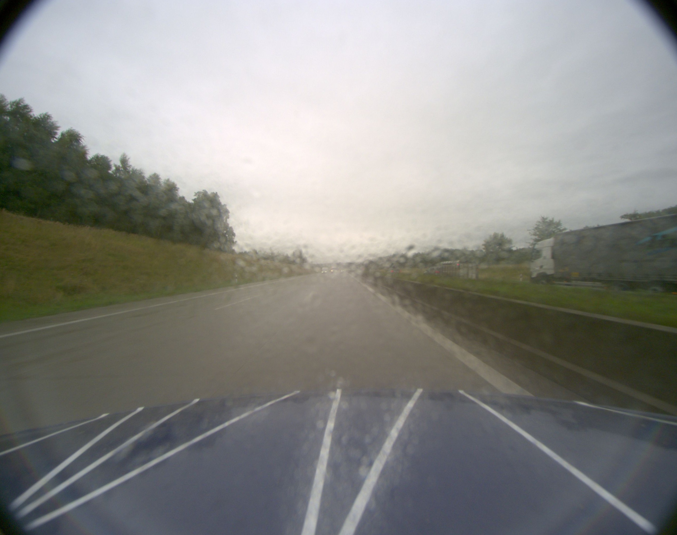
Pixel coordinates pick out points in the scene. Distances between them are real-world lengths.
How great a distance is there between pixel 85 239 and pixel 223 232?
178ft

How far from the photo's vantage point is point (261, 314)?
889cm

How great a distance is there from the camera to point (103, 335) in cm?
668

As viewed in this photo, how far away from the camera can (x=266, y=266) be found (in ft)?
200

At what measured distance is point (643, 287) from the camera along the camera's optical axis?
1185 cm

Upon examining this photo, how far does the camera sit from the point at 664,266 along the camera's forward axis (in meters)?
11.1

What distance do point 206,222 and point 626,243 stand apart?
6930cm

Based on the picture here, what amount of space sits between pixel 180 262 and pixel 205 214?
3327cm

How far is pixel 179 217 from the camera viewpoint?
4654 cm

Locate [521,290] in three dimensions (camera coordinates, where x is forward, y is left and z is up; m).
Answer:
(6.66, -5.10, -0.58)

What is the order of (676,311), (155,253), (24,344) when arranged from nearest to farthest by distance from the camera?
(676,311), (24,344), (155,253)

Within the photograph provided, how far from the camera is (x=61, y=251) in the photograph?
720 inches

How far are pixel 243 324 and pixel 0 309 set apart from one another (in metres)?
12.5

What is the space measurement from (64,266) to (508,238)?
77.5 m

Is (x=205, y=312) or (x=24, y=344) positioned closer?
(x=24, y=344)

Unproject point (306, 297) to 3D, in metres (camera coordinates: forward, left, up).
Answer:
(13.62, 1.92, -1.59)

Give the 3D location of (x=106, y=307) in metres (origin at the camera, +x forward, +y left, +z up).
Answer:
(12.23, 12.02, -1.91)

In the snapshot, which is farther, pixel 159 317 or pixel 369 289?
pixel 369 289

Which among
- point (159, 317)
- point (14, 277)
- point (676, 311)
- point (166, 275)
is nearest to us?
point (676, 311)

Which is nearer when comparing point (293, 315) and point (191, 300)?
point (293, 315)

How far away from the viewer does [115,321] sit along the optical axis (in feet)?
28.1

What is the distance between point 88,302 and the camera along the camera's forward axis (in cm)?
1208

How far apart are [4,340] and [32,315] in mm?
4495
